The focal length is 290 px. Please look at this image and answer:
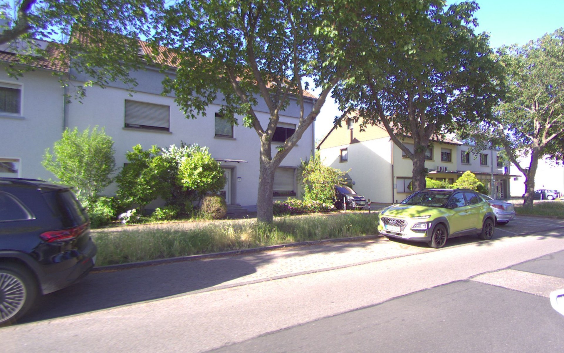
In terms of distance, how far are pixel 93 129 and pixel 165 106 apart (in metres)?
4.29

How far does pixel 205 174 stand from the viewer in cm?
1286

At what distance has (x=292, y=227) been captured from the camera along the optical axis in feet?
28.5

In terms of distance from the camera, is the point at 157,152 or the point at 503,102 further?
the point at 503,102

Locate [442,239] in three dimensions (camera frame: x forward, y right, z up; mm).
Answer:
(8000, 4373, -1617)

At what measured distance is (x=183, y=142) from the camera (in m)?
15.1

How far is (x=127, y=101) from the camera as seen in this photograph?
1402cm

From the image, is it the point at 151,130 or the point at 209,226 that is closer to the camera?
the point at 209,226

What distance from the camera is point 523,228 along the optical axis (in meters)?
10.8

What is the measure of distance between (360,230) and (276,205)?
746 cm

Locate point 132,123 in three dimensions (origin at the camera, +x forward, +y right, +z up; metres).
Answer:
(14.09, -7.41, 2.57)

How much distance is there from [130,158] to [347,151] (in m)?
20.4

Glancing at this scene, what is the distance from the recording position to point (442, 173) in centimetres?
2991

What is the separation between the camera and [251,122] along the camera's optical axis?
27.9ft

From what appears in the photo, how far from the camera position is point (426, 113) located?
538 inches

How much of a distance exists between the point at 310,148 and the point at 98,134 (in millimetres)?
12713

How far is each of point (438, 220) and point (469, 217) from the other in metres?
1.63

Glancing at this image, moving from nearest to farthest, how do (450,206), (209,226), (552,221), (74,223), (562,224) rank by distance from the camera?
(74,223) → (209,226) → (450,206) → (562,224) → (552,221)

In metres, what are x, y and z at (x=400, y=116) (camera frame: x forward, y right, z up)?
(15.72, 6.34, 3.25)

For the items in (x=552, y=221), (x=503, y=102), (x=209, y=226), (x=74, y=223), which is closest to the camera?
(x=74, y=223)

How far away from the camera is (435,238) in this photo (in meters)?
8.07

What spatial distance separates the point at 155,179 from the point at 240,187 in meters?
5.52

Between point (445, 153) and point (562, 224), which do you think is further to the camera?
point (445, 153)
